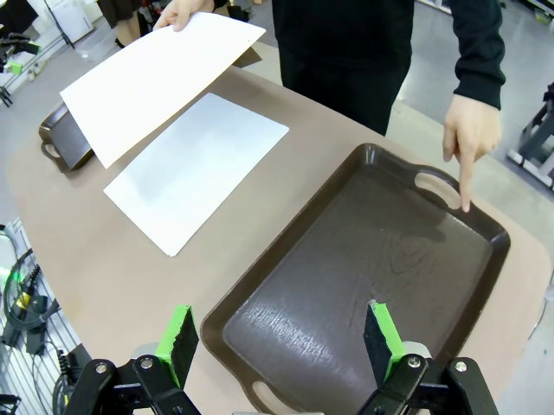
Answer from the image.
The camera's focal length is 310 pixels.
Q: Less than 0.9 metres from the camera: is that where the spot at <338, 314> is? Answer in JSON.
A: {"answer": true}
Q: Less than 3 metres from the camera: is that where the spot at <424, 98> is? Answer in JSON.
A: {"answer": true}
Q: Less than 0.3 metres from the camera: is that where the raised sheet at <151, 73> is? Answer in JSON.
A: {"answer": false}
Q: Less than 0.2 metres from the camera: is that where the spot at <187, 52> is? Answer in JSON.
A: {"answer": false}
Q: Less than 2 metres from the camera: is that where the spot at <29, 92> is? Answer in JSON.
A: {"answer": false}
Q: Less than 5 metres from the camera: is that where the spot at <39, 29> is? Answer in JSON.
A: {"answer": true}
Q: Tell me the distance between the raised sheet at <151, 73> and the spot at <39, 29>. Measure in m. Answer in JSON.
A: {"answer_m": 4.033}
